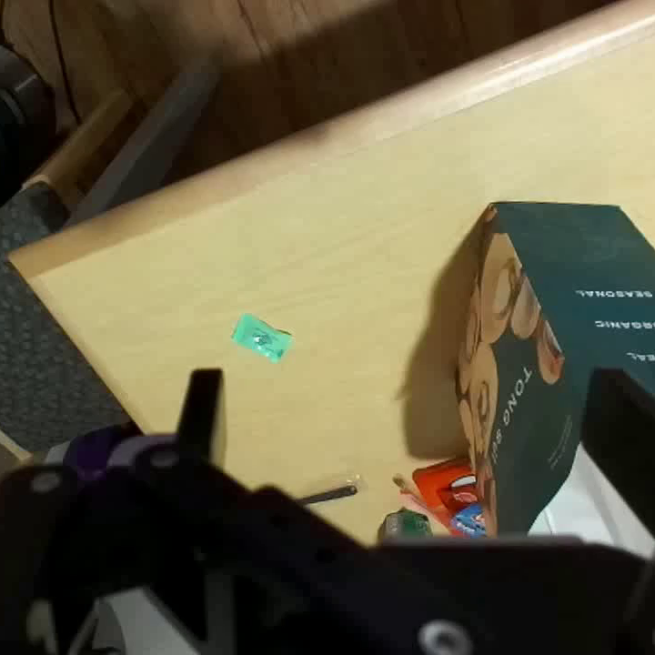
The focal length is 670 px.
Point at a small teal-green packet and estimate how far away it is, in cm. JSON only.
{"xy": [255, 335], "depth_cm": 67.6}
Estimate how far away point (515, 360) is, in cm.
47.7
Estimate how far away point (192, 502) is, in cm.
10.2
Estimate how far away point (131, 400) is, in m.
0.738
